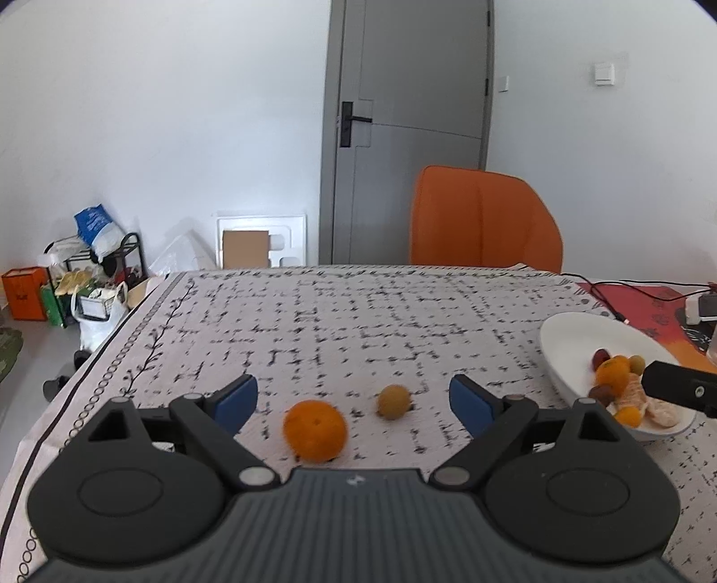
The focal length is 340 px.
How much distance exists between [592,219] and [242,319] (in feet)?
3.837

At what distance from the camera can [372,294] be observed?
1.409ft

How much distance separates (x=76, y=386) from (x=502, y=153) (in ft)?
5.946

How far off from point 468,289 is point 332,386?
27.6 centimetres

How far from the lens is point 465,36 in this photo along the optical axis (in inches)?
51.18

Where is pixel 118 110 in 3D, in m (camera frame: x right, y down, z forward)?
(-1.250, -0.999, 1.209)

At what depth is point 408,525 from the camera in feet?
0.151

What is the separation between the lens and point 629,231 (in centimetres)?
77.3

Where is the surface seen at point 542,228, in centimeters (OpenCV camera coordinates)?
(50.6, -19.3, 79.2)

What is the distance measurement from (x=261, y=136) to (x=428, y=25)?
41.54 inches

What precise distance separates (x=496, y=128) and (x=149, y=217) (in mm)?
1920

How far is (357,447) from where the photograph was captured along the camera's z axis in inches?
8.64

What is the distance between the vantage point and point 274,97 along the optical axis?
1.369 m

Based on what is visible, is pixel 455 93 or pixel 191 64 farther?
pixel 455 93

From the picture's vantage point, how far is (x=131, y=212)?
148.1 centimetres

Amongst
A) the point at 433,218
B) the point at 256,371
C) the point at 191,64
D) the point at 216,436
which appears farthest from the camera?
the point at 191,64

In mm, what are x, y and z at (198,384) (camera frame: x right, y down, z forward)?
(-135, 72, 257)

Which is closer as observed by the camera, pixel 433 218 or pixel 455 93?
pixel 433 218

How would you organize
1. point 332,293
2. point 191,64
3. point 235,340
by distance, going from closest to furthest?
1. point 235,340
2. point 332,293
3. point 191,64

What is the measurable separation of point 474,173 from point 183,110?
1418 mm

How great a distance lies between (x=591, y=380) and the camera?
27.8 centimetres

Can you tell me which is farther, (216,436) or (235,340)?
(235,340)

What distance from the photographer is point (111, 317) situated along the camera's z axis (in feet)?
4.067
